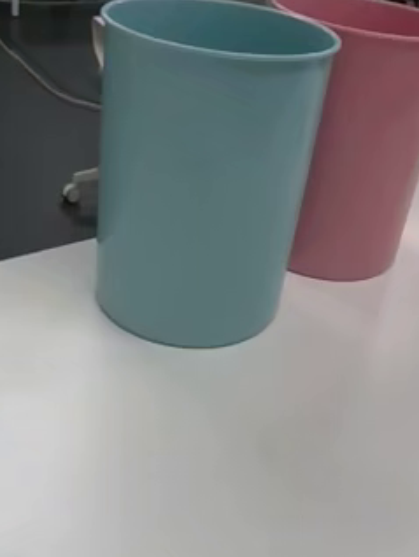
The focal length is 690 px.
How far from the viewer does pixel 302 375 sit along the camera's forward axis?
472 mm

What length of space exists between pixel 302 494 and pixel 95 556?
0.375 feet

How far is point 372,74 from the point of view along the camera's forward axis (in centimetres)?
46.8

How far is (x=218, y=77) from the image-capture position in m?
0.36

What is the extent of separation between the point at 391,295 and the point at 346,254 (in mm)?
51

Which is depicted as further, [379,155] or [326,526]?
[379,155]

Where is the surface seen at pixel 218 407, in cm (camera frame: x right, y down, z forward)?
(0.6, 7.7, 43.8)

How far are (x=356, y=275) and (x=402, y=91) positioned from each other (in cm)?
16.7

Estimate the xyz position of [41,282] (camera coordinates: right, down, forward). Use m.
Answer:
(-0.125, 0.002, 0.523)

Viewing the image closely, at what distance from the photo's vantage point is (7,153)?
2.53 meters

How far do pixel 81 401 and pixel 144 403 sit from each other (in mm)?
37

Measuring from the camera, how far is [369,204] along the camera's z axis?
53.7 centimetres

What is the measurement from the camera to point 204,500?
38.0 cm

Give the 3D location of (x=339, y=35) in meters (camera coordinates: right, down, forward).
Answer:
(0.089, -0.167, 0.454)

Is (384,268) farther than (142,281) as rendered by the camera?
Yes

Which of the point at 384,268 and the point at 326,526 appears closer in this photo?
the point at 326,526

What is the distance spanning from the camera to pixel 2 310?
0.49 meters

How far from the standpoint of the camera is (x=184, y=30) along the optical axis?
0.49 meters

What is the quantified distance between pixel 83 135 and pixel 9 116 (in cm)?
30.8

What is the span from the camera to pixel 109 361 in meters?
0.46

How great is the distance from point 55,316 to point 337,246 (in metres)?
0.23
